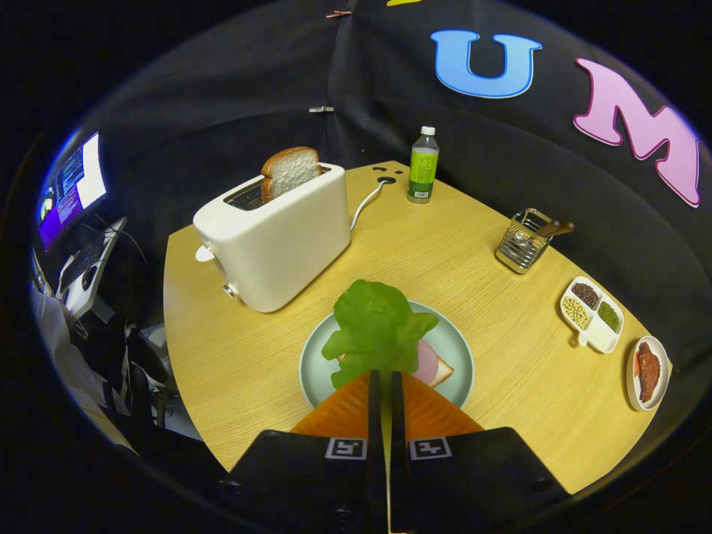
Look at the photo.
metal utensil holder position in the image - <527, 241>
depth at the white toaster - 27.6 centimeters
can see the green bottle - Yes
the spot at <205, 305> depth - 35.0 centimeters
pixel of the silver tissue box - No silver tissue box in this image
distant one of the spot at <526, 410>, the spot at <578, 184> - The spot at <578, 184>
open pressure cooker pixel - Not in this picture
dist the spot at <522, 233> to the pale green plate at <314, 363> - 38.3 centimeters
